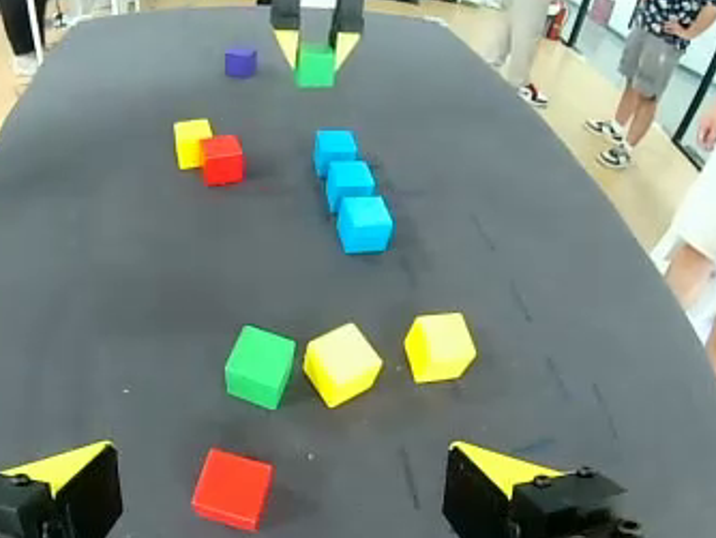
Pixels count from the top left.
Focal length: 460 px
Operator: Suppose the red cube at (234, 483) gets packed so it sits right over the yellow cube at (344, 365). In the photo, does the red cube at (234, 483) move right or left?
Robot: right
Operator: Does nudging the red cube at (234, 483) toward the right edge of the picture mean closing in on the blue cube at (363, 219) sideways?
Robot: yes
Operator: When a scanner sweeps this picture from top to bottom, does it reach the blue cube at (363, 219) later than the yellow cube at (344, 365)?
Robot: no
Operator: Assuming the blue cube at (363, 219) and the red cube at (234, 483) were identical in real size, which would cover more pixels, the blue cube at (363, 219) or the red cube at (234, 483)?
Robot: the red cube
